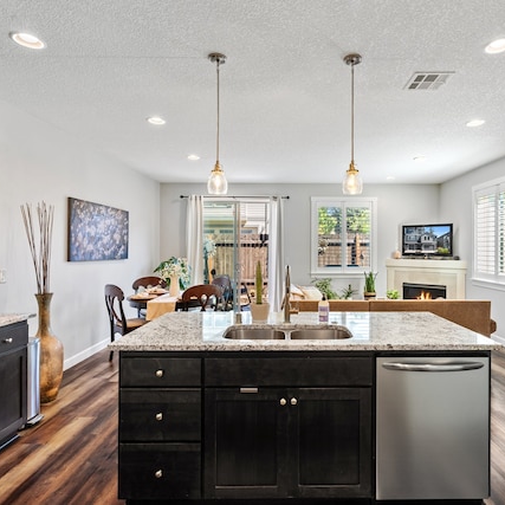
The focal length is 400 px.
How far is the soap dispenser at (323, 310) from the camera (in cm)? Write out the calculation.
Edge pixels: (323, 294), (323, 323)
Actual size ≈ 18.1 cm
Apparent size = 323 - 294 = 29 px
Distance = focal length · actual size / apparent size = 400 · 18.1 / 29 = 249.7 cm
